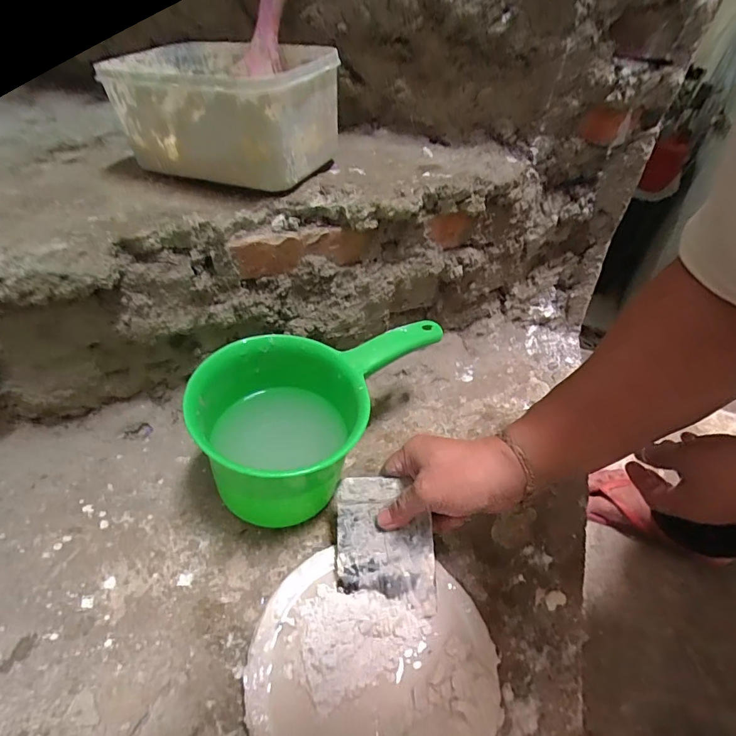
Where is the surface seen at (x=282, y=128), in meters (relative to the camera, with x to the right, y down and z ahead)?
(-0.069, -0.194, 0.360)

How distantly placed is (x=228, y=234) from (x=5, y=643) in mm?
355

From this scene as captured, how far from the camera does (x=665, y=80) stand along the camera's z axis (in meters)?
0.426

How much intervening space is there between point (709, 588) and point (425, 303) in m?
0.589

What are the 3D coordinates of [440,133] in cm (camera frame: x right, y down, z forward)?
(8.3, -26.8, 50.8)

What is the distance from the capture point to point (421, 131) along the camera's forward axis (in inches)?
20.11

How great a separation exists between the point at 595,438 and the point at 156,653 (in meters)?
0.358

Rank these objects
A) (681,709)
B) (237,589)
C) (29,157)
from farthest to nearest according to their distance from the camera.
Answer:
(681,709) > (29,157) > (237,589)

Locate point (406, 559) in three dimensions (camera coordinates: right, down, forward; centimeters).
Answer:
(3.1, 15.5, 36.2)

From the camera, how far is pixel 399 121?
525mm

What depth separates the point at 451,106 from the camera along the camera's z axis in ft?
1.598

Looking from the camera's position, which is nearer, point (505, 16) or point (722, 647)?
point (505, 16)

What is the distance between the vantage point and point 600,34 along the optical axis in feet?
1.368

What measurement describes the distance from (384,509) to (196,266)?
0.863 feet

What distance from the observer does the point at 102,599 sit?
35.5 centimetres

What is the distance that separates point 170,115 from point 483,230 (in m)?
0.321

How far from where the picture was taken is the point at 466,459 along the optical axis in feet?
1.075

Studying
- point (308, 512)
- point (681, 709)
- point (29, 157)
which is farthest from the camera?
point (681, 709)

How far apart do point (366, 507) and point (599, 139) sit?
17.68 inches

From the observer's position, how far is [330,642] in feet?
1.086

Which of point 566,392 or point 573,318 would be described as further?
point 573,318

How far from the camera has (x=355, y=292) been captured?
0.465 metres

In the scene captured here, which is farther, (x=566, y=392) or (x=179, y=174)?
(x=179, y=174)
